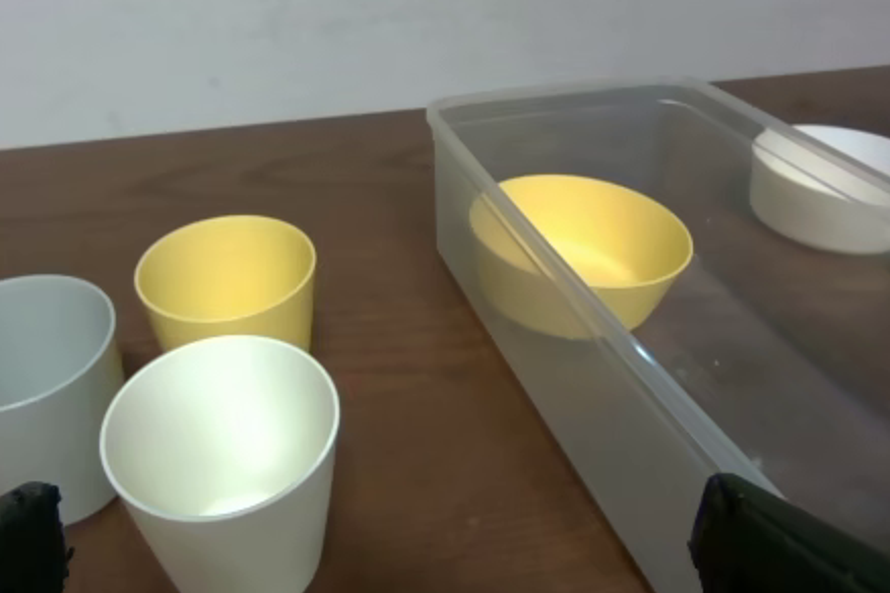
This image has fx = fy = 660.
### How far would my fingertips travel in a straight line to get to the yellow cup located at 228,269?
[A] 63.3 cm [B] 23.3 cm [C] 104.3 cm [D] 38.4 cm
[B]

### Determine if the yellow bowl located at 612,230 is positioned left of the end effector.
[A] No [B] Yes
[A]

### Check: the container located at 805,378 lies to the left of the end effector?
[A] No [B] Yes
[A]

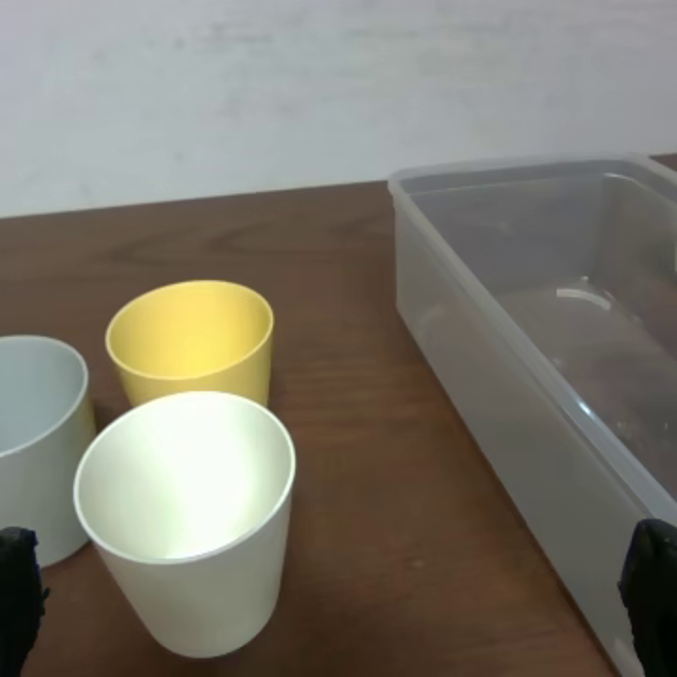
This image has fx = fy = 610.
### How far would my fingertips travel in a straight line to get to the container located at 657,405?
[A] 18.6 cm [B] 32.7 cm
[B]

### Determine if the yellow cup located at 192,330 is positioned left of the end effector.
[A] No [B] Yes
[B]

